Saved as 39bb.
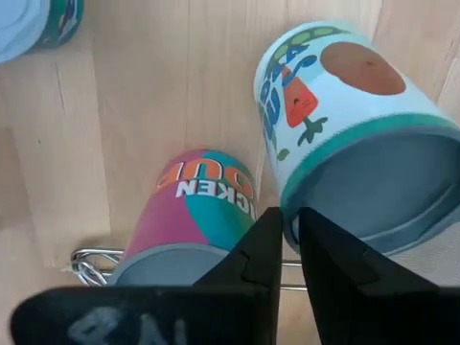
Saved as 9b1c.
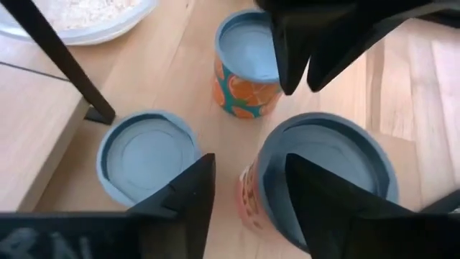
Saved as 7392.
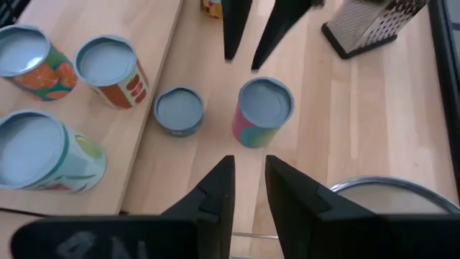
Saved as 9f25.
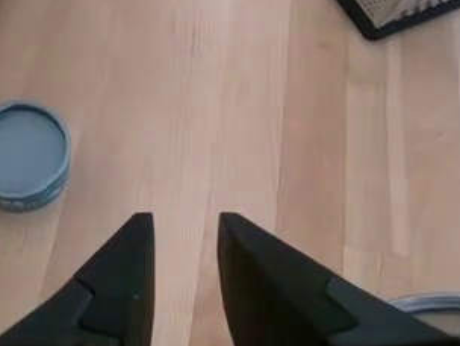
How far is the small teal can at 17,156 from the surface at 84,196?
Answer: 5.0 cm
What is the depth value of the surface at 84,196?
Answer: 30.8 cm
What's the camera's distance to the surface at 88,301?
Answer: 6.4 cm
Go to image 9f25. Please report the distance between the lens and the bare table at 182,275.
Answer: 30.7 cm
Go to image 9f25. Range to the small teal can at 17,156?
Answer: 28.1 cm
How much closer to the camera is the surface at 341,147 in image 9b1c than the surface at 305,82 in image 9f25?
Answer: 26.7 cm
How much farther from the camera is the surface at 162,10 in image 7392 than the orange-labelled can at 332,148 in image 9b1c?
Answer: 22.6 cm
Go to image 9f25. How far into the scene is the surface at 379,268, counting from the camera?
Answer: 34.4 cm
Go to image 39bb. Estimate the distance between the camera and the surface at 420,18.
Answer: 15.2 cm
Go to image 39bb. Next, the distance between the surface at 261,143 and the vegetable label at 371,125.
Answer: 10.0 cm
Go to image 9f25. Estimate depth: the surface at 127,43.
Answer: 36.0 cm
